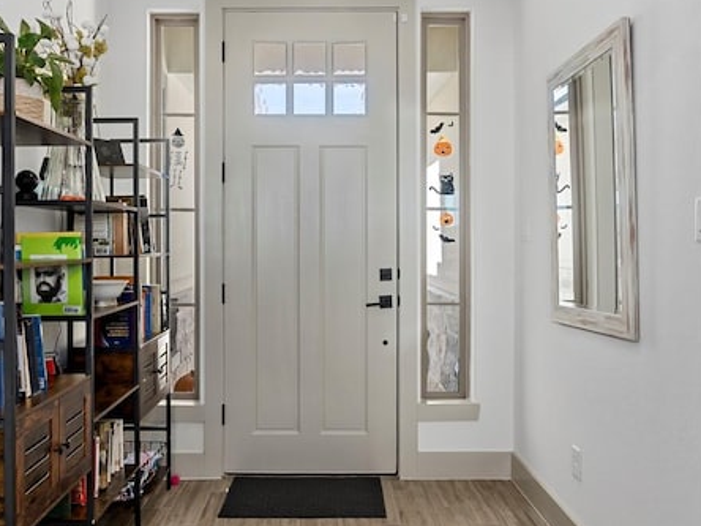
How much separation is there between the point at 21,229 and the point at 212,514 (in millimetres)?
1581

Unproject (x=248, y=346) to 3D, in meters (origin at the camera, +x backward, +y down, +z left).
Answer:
(-3.86, 0.45, 0.55)

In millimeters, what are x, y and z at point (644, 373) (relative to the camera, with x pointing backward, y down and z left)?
(-2388, 361, -960)

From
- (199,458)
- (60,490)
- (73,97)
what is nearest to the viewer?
(60,490)

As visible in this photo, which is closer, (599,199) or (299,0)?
(599,199)

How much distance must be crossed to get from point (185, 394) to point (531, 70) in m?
2.48

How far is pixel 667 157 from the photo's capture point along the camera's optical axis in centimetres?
224

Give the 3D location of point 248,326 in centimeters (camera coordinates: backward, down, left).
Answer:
(-387, 34, 55)

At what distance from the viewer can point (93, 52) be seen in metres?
2.63

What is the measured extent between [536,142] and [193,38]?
6.32 ft

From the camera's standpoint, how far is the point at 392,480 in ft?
12.6

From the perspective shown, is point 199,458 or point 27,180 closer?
point 27,180

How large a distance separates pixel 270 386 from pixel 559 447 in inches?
59.5

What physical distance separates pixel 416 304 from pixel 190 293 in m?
1.24

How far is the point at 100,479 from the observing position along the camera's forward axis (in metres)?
2.76

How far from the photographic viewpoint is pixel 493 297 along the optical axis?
3929mm

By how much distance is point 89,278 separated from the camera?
2.40 m

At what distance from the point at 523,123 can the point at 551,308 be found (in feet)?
3.47

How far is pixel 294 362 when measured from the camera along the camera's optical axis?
3877 mm

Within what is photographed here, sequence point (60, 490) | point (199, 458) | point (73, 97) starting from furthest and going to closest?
point (199, 458), point (73, 97), point (60, 490)

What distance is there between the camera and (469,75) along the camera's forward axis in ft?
13.0

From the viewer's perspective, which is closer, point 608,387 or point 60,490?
point 60,490

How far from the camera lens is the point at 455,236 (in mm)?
3986
